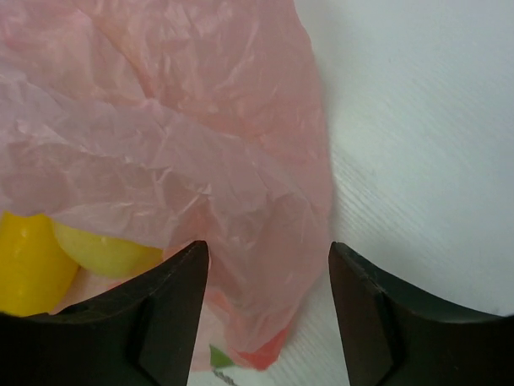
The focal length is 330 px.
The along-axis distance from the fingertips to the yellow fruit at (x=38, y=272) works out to 33 mm.
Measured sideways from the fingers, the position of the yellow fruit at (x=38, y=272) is 164 mm left.
